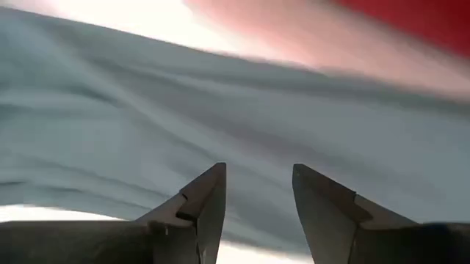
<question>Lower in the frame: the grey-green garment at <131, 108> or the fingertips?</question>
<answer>In the frame, the fingertips appear lower than the grey-green garment at <131, 108>.</answer>
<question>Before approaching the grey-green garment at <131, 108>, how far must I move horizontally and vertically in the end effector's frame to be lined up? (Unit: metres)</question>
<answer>Go 0.148 m left and 0.024 m down.</answer>
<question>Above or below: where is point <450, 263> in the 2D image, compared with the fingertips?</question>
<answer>In the 2D image, point <450, 263> is below the fingertips.</answer>
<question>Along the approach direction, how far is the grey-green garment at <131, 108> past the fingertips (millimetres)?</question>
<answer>206 mm.</answer>
